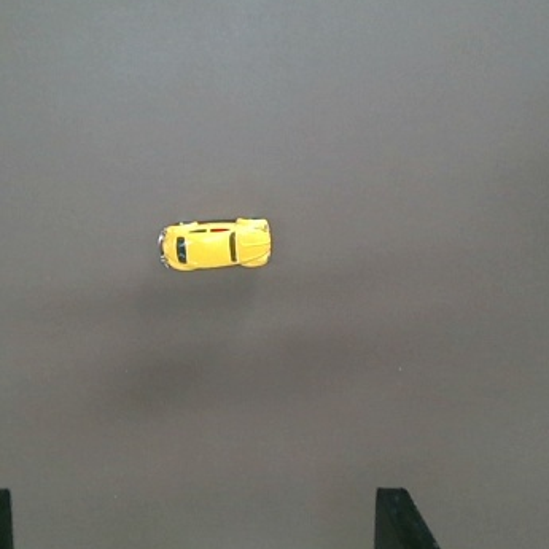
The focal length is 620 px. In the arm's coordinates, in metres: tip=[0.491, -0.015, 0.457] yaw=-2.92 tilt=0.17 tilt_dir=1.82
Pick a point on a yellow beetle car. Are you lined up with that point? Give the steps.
Yellow beetle car: pixel (191, 245)
Where the gripper would land: (221, 208)
Gap right in the image ≈ -0.028 m
Gap up in the image ≈ -0.030 m
Image right, in the arm's axes = (cos(yaw), sin(yaw)) = (cos(-2.92), sin(-2.92)) = (-0.976, -0.220)
Image up, in the arm's axes = (-sin(yaw), cos(yaw)) = (0.220, -0.976)
Move = gap right * image right + gap up * image up = -0.028 * (-0.976, -0.220) + (-0.030) * (0.220, -0.976) = (0.021, 0.035) m
Goal = tip + move = (0.491, -0.015) + (0.021, 0.035) = (0.512, 0.020) m
Distance to move = sqrt(0.021^2 + 0.035^2) = 0.041 m
Lined up (within 0.02 m)? 0.041 >= 0.02, so no
